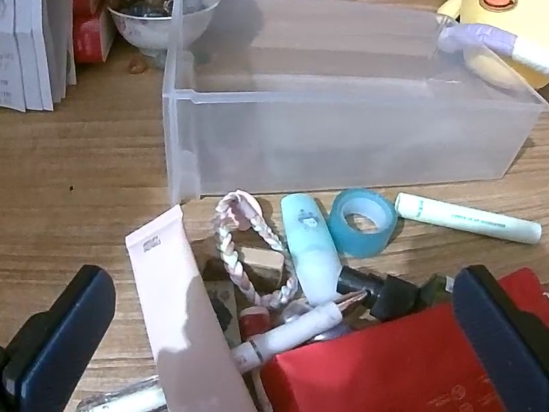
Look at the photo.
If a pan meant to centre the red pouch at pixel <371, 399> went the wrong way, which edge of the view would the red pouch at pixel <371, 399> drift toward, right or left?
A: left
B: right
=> B
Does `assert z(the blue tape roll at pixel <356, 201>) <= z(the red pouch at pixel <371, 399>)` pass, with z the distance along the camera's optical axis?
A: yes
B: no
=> B
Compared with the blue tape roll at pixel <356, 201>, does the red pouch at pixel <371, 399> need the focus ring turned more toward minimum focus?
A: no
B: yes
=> B
